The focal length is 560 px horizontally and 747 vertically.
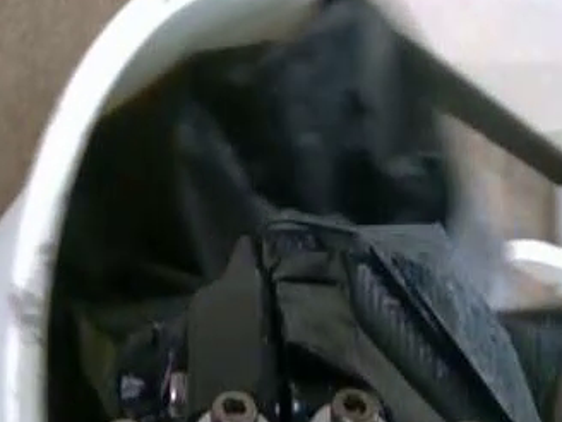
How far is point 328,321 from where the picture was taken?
11.9cm

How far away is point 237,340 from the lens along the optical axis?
10.9cm

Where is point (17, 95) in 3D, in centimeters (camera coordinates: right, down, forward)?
(-21.1, -7.0, 42.7)

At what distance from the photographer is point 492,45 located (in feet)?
2.40

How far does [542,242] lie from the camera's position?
909 mm

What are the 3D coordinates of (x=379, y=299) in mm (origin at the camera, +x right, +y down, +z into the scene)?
(21, 15, 125)

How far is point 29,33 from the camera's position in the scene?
440 millimetres

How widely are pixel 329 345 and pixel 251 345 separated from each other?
1.7 cm

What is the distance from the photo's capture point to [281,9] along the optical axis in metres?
0.24

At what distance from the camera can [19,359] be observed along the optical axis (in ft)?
0.52

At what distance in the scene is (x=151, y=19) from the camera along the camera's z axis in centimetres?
19.6

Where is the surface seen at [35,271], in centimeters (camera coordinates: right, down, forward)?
(-7.5, 1.4, 16.1)

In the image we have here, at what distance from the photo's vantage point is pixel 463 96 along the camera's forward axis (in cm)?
82.8
